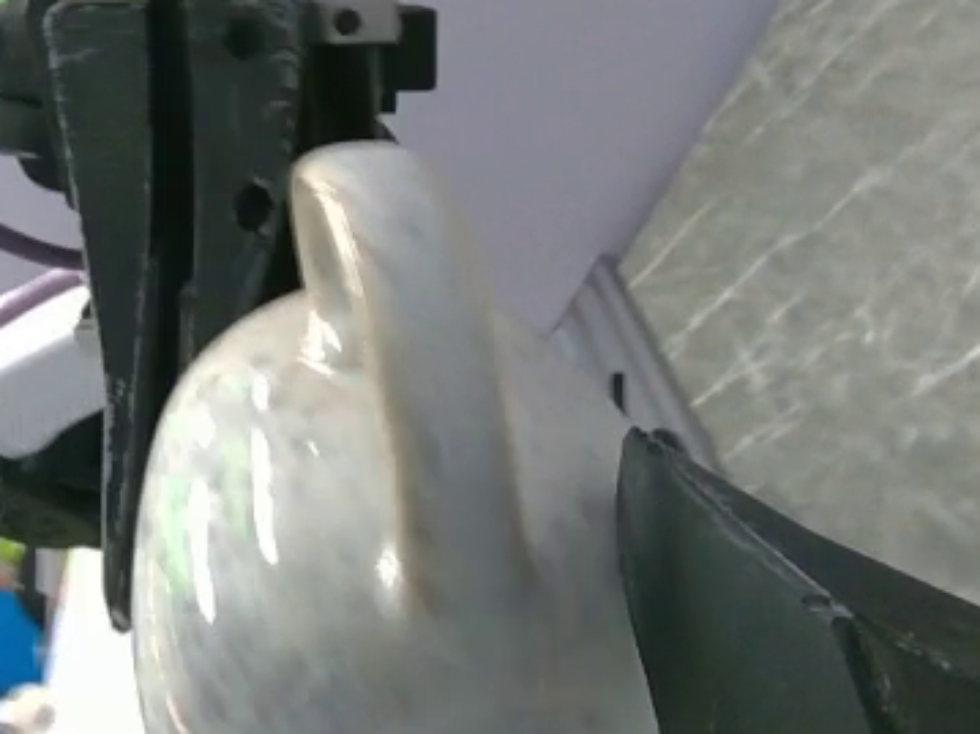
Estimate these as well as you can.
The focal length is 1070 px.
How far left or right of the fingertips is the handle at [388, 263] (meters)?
0.011m right.

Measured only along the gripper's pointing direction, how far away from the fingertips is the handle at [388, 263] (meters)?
0.006m.

